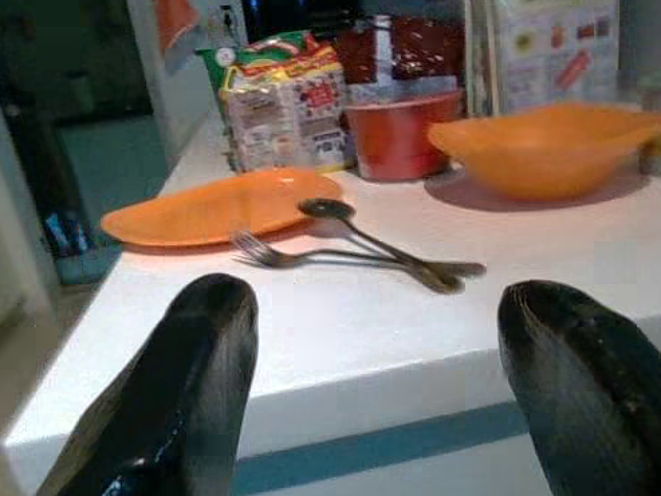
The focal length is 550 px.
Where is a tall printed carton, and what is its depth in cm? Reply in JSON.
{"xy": [550, 24], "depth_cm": 52.3}
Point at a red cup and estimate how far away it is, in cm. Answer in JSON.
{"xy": [402, 137], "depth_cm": 52.5}
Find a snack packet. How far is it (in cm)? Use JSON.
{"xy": [287, 101], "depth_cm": 59.9}
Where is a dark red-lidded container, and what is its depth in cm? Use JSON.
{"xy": [408, 30], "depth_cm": 59.6}
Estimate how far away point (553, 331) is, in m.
0.082
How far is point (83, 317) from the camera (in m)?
0.351
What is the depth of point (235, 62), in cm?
66.3
